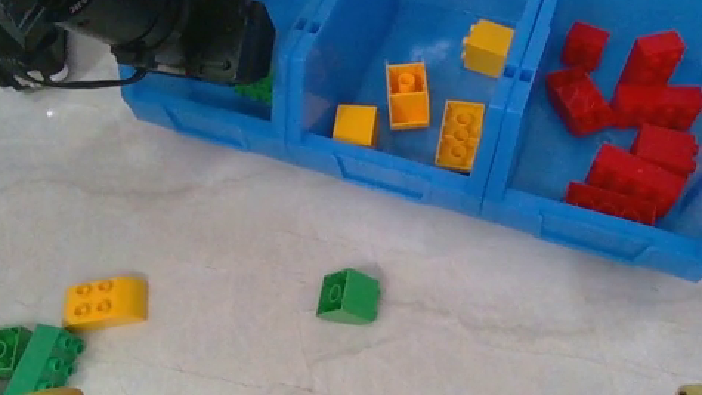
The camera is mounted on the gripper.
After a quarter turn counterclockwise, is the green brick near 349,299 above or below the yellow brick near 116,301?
above
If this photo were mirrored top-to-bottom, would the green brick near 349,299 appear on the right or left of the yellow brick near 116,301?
right
